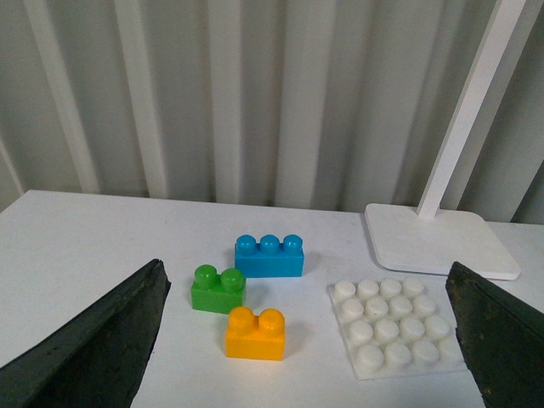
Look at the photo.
1. Depth order question: does the surface at (463,210) come after the surface at (202,85) going away from the camera?
A) No
B) Yes
B
2. Does the gap between the lens and the surface at (153,24) exceed 92 centimeters?
A) No
B) Yes
A
3. The surface at (473,115) — depth?
A) 50.1 centimeters
B) 23.8 centimeters
A
4. Quick one: depth of the surface at (59,225)?
A) 27.5 centimeters
B) 57.5 centimeters
B
